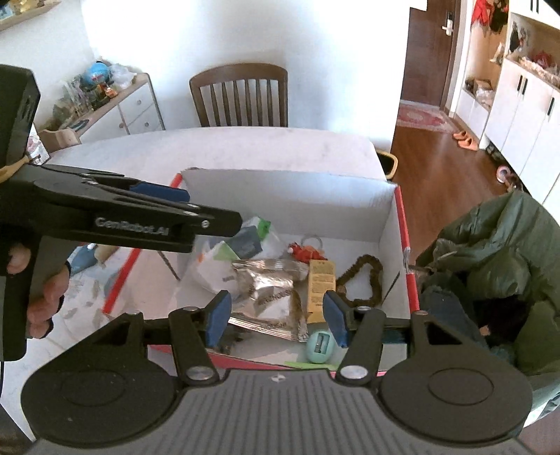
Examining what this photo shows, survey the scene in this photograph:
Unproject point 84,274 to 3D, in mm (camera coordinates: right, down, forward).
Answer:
(-326, 67, 349)

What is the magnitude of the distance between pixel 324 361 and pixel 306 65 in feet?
3.88

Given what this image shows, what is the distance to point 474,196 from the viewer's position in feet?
4.72

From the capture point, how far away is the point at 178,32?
0.90 m

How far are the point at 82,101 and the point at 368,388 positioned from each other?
145.3 centimetres

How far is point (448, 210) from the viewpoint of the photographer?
1373 mm

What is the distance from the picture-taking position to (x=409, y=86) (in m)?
2.19

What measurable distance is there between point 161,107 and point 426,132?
2.14m

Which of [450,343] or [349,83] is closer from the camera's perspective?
[450,343]

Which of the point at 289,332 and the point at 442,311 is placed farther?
the point at 442,311

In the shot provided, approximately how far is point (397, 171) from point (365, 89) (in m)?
0.73

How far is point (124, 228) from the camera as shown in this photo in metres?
0.10

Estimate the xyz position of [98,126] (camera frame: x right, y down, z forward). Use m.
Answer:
(-0.726, -0.437, 0.812)

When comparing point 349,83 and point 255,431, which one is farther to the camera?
point 349,83

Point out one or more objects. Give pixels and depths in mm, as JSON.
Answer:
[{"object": "brown scrunchie", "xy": [364, 280], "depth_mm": 318}, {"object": "green jacket", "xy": [497, 252], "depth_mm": 439}, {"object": "foil snack bag", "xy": [270, 294], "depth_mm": 275}, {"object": "wooden chair", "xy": [242, 95], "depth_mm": 1078}, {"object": "white-and-green packet", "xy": [228, 259], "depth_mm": 302}, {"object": "teal egg-shaped sharpener", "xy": [320, 347], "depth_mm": 251}]

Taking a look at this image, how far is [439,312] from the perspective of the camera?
45.2cm

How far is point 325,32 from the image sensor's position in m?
0.87

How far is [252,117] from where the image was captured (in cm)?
115.2
